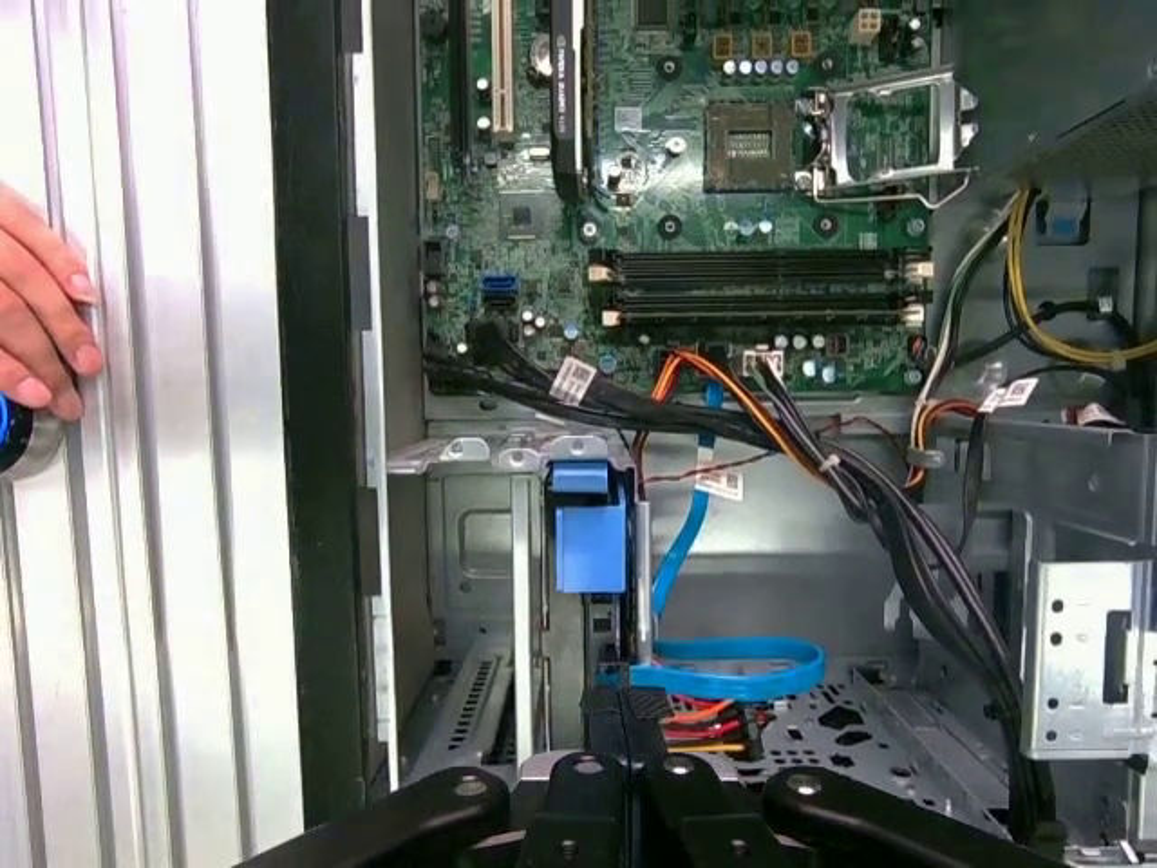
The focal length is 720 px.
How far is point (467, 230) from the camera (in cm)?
34.8
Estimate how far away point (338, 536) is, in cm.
20.2
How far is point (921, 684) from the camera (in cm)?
36.0
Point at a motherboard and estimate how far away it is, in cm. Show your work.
Location: (657, 176)
Edges: (422, 197), (926, 197)
Size in the image = 926 - 422 = 504 px
Real size: about 23.5 cm
Depth = focal length * real size / size in the image = 720 * 23.5 / 504 = 33.6 cm
